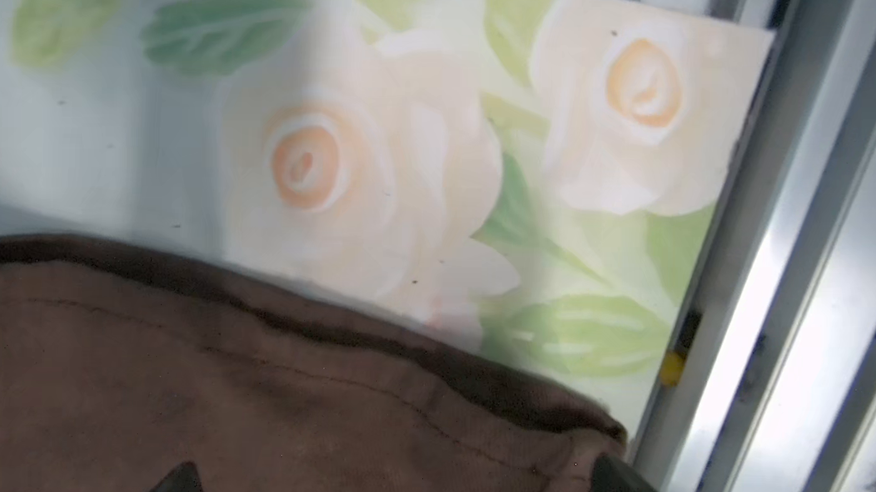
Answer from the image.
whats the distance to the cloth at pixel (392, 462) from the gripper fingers The cloth at pixel (392, 462) is 48 mm away.
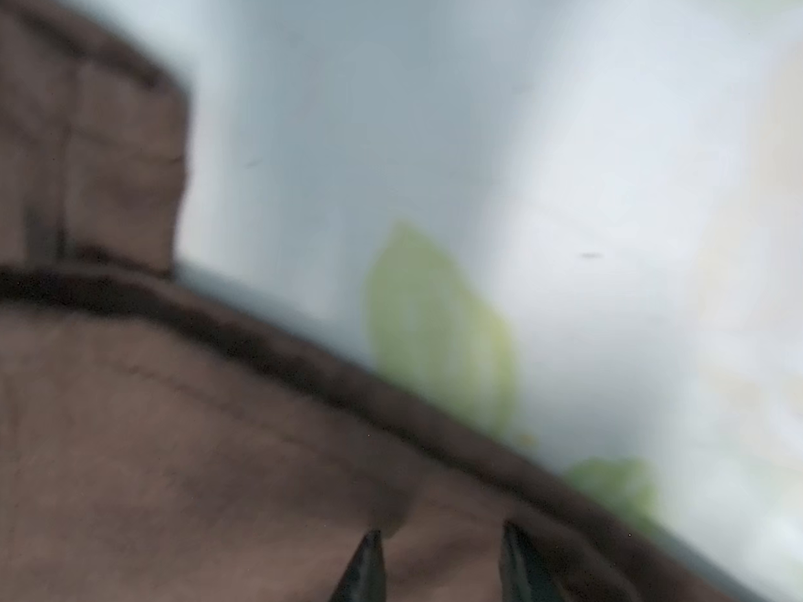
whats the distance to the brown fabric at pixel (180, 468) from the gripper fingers The brown fabric at pixel (180, 468) is 65 mm away.
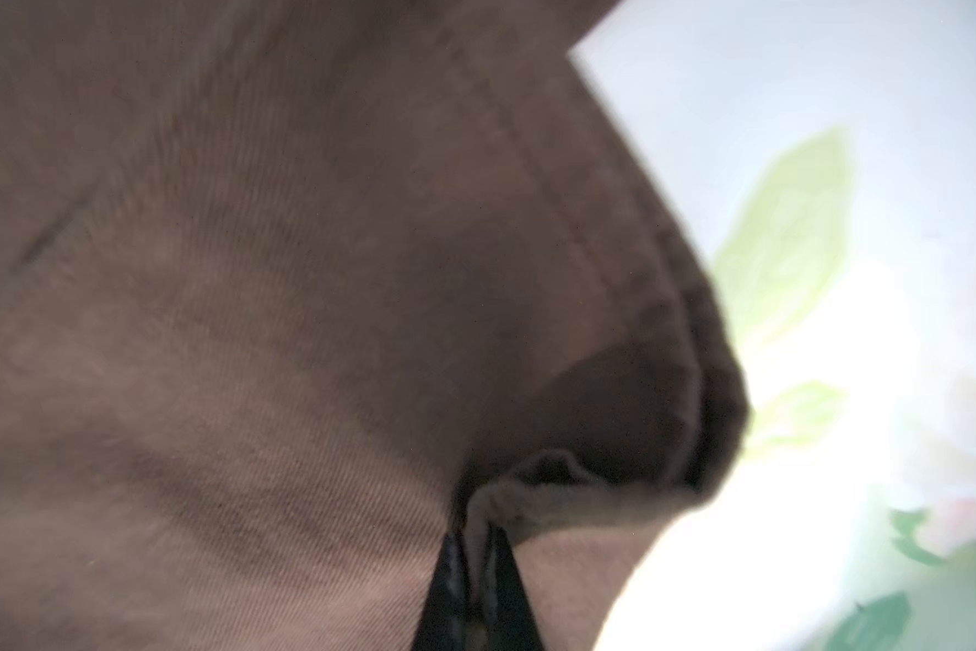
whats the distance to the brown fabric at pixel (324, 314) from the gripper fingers The brown fabric at pixel (324, 314) is 64 mm away.
